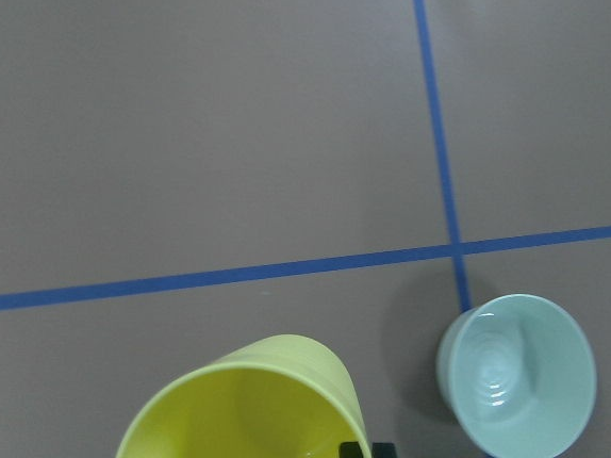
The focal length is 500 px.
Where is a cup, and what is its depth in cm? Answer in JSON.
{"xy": [515, 362], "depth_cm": 41.1}
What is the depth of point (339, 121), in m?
0.420
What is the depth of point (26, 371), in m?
0.343
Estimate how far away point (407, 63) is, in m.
0.442
